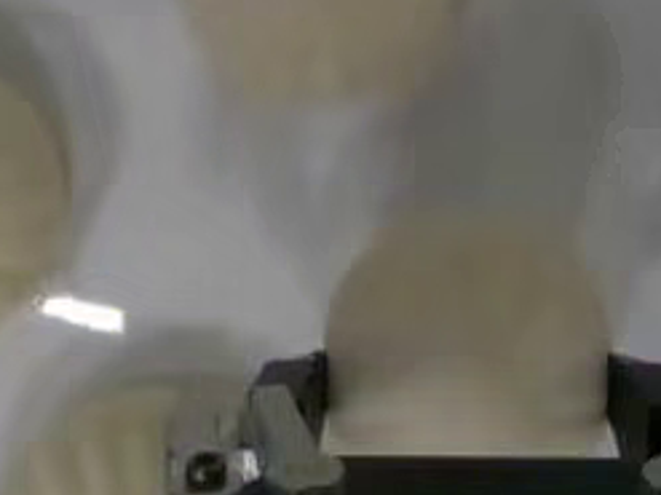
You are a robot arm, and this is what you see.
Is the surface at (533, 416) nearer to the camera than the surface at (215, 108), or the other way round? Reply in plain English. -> The surface at (533, 416) is nearer.
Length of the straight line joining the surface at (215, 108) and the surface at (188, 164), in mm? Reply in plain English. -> That's roughly 19 millimeters.
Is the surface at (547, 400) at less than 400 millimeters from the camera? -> yes
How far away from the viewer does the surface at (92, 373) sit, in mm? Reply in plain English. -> Estimated at 282 millimeters.
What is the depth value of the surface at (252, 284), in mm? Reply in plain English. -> Approximately 281 millimeters.
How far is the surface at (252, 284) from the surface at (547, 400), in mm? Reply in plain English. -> Roughly 106 millimeters.
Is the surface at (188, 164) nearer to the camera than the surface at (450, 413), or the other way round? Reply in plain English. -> The surface at (450, 413), by the look of it.
